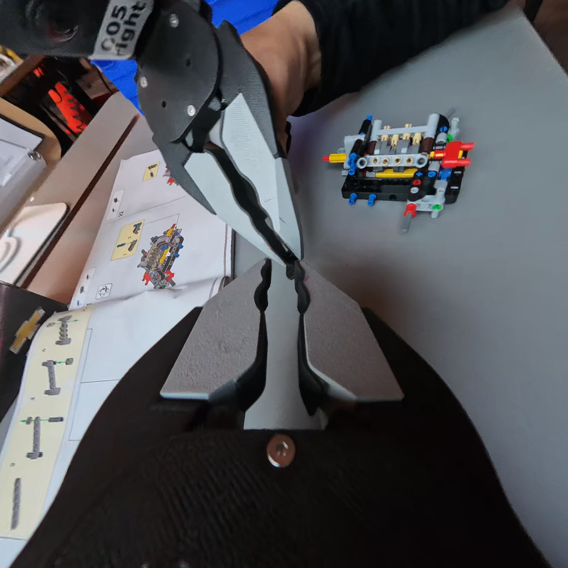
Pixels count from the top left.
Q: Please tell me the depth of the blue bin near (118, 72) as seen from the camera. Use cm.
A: about 33.8 cm
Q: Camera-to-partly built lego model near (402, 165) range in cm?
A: about 17.7 cm
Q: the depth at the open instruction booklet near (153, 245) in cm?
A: about 25.9 cm
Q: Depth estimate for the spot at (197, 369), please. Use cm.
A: about 7.1 cm
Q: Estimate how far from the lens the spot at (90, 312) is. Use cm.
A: about 22.2 cm
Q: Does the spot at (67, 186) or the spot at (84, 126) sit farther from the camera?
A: the spot at (84, 126)
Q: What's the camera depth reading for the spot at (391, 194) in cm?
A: about 19.3 cm
